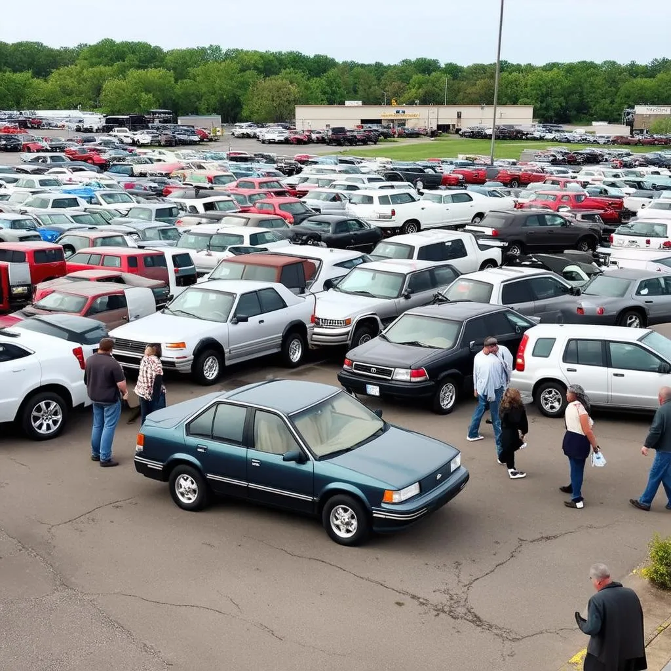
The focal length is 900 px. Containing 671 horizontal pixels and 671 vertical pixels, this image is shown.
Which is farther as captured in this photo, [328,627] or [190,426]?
[190,426]

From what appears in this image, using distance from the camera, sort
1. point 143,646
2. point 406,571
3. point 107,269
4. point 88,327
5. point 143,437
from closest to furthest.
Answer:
point 143,646 < point 406,571 < point 143,437 < point 88,327 < point 107,269

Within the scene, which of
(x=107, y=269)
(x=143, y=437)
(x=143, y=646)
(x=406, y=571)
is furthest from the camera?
(x=107, y=269)

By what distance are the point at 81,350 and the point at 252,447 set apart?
4.49 meters

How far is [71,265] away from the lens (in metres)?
20.7

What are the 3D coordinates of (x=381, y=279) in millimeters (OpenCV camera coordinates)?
(926, -1123, 18125)

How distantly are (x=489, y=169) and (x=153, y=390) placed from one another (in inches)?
1755

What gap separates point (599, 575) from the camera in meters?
6.12

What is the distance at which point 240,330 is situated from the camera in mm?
15641

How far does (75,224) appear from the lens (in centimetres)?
2833

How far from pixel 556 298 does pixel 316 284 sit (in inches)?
195

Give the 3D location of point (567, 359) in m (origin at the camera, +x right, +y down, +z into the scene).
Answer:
(3.50, 0.36, 13.64)

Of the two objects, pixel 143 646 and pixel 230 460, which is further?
pixel 230 460

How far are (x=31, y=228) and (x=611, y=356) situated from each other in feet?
61.8

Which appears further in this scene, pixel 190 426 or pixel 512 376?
pixel 512 376

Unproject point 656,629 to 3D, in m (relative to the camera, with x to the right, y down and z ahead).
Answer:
(2.66, 2.43, 7.49)

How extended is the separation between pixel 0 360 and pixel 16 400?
0.59 meters

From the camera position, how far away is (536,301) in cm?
1761

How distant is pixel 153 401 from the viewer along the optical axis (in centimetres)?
1245

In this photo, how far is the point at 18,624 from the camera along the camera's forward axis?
301 inches

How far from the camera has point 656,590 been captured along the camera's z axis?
819 centimetres

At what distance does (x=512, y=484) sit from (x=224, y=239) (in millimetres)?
14753

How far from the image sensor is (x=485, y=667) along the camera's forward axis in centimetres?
707
